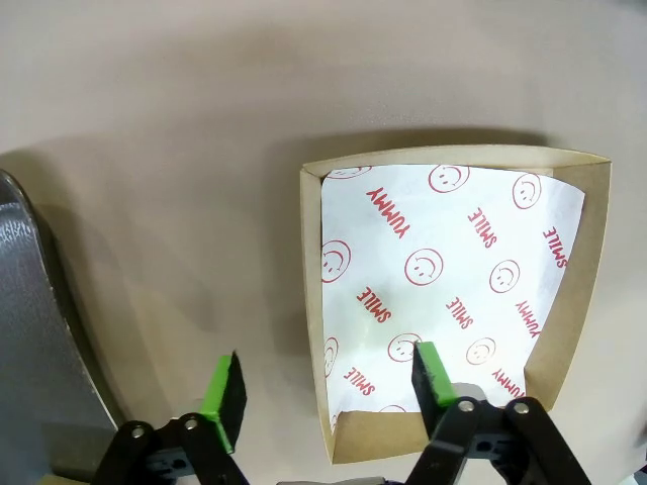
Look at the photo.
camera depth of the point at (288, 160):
5.4 in
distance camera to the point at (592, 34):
4.9 in
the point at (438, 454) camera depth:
3.1 in
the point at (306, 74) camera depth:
5.0 in
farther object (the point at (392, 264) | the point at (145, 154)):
the point at (392, 264)
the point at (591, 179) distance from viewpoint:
5.0 in
